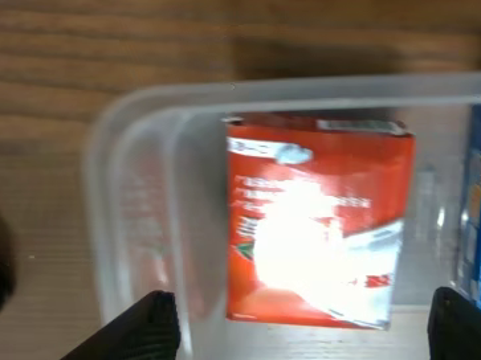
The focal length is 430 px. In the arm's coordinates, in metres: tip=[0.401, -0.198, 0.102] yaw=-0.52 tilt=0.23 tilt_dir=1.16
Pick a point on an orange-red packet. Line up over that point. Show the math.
Orange-red packet: pixel (320, 170)
Going straight down, the gripper lands at: (294, 207)
Error right in the image ≈ 0.009 m
Error up in the image ≈ 0.014 m
Image right, in the arm's axes = (cos(yaw), sin(yaw)) = (cos(-0.52), sin(-0.52)) = (0.868, -0.497)
Image up, in the arm's axes = (-sin(yaw), cos(yaw)) = (0.497, 0.868)
Move = error right × image right + error up × image up = 0.009 × (0.868, -0.497) + 0.014 × (0.497, 0.868) = (0.015, 0.008) m
New position = tip + move = (0.401, -0.198) + (0.015, 0.008) = (0.416, -0.190) m
Distance to move = √(0.015² + 0.008²) = 0.017 m
Lined up to begin with (within 0.02 m)? 0.017 < 0.02, so yes
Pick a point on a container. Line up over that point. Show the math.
Container: pixel (154, 156)
Going straight down, the gripper lands at: (294, 207)
Error right in the image ≈ -0.067 m
Error up in the image ≈ 0.009 m
Image right, in the arm's axes = (cos(yaw), sin(yaw)) = (cos(-0.52), sin(-0.52)) = (0.868, -0.497)
Image up, in the arm's axes = (-sin(yaw), cos(yaw)) = (0.497, 0.868)
Move = error right × image right + error up × image up = -0.067 × (0.868, -0.497) + 0.009 × (0.497, 0.868) = (-0.054, 0.041) m
New position = tip + move = (0.401, -0.198) + (-0.054, 0.041) = (0.347, -0.157) m
Distance to move = √((-0.054)² + 0.041²) = 0.068 m
Lined up to begin with (within 0.02 m)? 0.068 ≥ 0.02, so no
